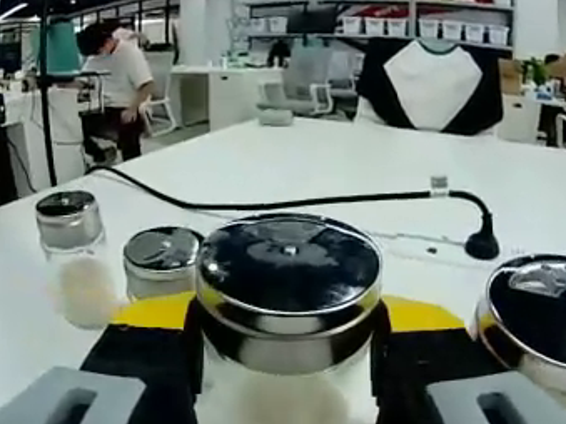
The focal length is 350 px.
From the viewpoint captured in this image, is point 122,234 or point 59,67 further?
point 59,67

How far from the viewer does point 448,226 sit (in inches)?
14.41

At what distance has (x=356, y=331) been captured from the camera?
0.298 ft

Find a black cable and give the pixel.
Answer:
(308, 201)

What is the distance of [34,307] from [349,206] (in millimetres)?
350

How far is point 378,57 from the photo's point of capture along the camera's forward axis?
1015mm

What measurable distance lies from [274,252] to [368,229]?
0.928 ft

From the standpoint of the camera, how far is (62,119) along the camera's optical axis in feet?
5.58

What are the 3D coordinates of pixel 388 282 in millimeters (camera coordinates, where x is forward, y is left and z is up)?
(281, -86, -61)

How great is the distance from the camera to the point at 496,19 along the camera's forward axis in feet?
11.35

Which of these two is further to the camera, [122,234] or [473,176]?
[473,176]

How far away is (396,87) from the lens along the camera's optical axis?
996 millimetres

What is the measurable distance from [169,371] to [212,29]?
6.16m

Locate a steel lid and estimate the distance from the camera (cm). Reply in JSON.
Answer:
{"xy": [289, 291], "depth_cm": 8.7}

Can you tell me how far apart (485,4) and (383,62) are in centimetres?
391.0

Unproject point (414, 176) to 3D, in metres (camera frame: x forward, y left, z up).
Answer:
(0.522, -0.205, 0.051)

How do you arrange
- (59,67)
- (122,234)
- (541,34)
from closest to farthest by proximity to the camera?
(122,234) < (59,67) < (541,34)

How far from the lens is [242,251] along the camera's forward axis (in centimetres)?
9.9

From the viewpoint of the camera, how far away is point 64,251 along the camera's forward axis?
187mm
